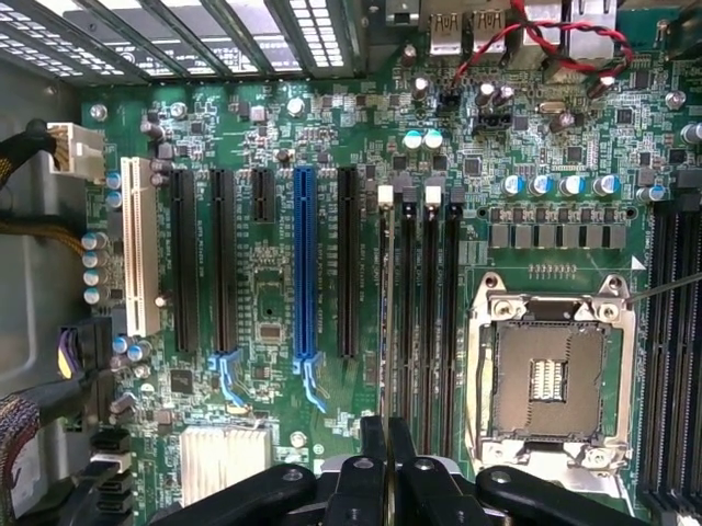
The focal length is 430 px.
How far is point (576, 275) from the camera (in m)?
0.20
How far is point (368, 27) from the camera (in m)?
0.18
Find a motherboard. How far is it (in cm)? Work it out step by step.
Position in the image: (320, 254)
Opposite edges: (86, 270), (665, 263)
Size in pixels = sqrt((665 - 86)**2 + (270 - 263)**2) = 579 px
Real size ~ 27.5 cm
Distance = focal length * real size / size in pixels = 430 * 27.5 / 579 = 20.4 cm
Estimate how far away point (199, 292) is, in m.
0.22
